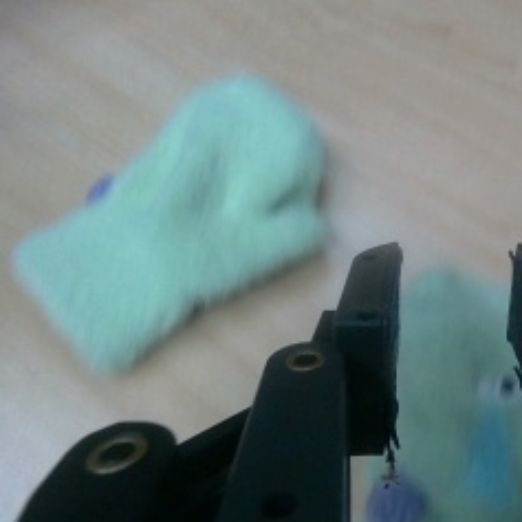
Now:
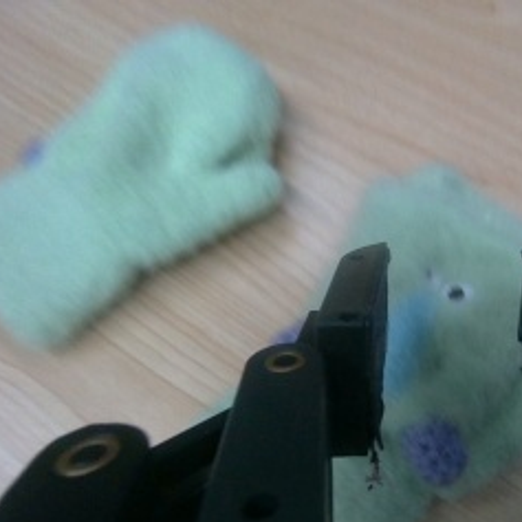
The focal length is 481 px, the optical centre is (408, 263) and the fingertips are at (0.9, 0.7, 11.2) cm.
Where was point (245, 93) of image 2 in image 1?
[294, 143]
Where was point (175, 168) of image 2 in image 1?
[230, 211]
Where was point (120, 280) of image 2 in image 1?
[178, 312]
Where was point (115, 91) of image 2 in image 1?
[176, 135]
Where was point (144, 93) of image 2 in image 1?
[203, 139]
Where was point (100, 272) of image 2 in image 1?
[161, 303]
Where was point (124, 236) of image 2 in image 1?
[183, 272]
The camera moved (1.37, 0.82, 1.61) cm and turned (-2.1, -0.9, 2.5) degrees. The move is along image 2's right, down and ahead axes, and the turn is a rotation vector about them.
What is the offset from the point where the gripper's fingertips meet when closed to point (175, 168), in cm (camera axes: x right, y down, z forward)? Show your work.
In image 1: (230, 211)
Lens distortion: small
Corrected for the turn = (230, 211) rotated by (2.1, 0.9, -2.5) degrees = (235, 201)
Parallax in x = 235 − 175 = 60 px
Pixels from centre = 235 − 408 = -173 px
Depth = (focal length × move right − pixels from centre × move ahead) ÷ parallax = (481 × 1.37 − (-173) × 1.61) ÷ 60 = (658.97 − (-278.53)) ÷ 60 = 937.5 ÷ 60 = 15.6 cm
Right of the camera = (x − centre x) × depth ÷ focal length = (175 − 408) × 15.6 ÷ 481 = -7.6 cm
Down from the camera = (y − centre y) × depth ÷ focal length = (168 − 263) × 15.6 ÷ 481 = -3.1 cm
Offset = (right, down, depth) − fingertips = (-7.6, -3.1, 15.6) − (0.9, 0.7, 11.2) = (-8.5, -3.8, 4.4) cm
If I closed now, would that point be between the fingertips? no
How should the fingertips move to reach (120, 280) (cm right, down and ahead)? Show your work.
In image 1: (178, 312)
Lens distortion: small
Corrected for the turn = (178, 312) rotated by (2.1, 0.9, -2.5) degrees = (190, 304)
Parallax in x = 190 − 120 = 70 px
Pixels from centre = 190 − 408 = -218 px
Depth = (focal length × move right − pixels from centre × move ahead) ÷ parallax = (481 × 1.37 − (-218) × 1.61) ÷ 70 = (658.97 − (-350.98)) ÷ 70 = 1009.95 ÷ 70 = 14.4 cm
Right of the camera = (x − centre x) × depth ÷ focal length = (120 − 408) × 14.4 ÷ 481 = -8.6 cm
Down from the camera = (y − centre y) × depth ÷ focal length = (280 − 263) × 14.4 ÷ 481 = 0.5 cm
Offset = (right, down, depth) − fingertips = (-8.6, 0.5, 14.4) − (0.9, 0.7, 11.2) = (-9.5, -0.2, 3.2) cm
If I closed now, would that point be between the fingertips? no
